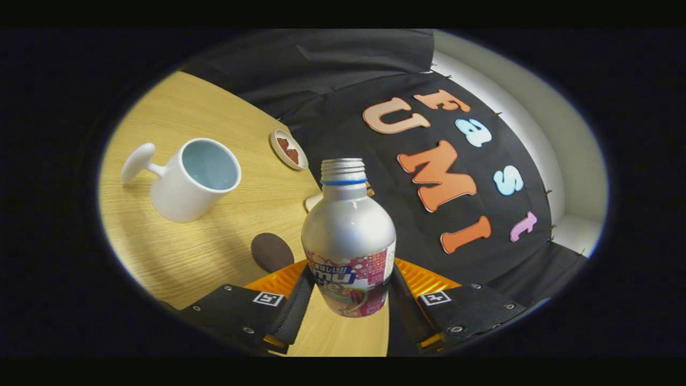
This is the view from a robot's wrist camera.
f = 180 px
Prompt: How far from the camera would you say the surface at column 222, row 222 is (mm)? No need to be exact. Just the number.
Response: 194

Prompt: Tell me which of the coaster near column 272, row 252 and the surface at column 368, row 206 is more distant from the lens.
Response: coaster near column 272, row 252

Prompt: Say whether the bottle near column 349, row 235 sits closer to the lens than the surface at column 244, row 178 does.
Response: Yep

Prompt: please estimate depth for the surface at column 420, row 135
In mm, please. No need to be exact. Just the number.
Response: 739

Prompt: What distance is the surface at column 298, row 237 from the camera at (mm)? No need to be exact. Just the number.
Response: 386

Prompt: Guess how far the surface at column 361, row 282 is from the lens. In mm, please. No need to be exact. Just the number.
Response: 105

